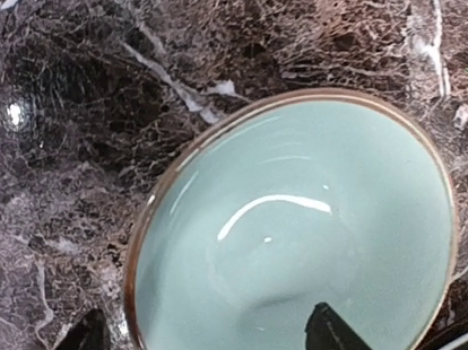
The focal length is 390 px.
Along the tool axis, the pale teal bowl near x=301, y=233 sits beyond the tool tip by 51 millimetres.
In the left-right direction, the pale teal bowl near x=301, y=233 is displaced from the claw by 36 millimetres right.
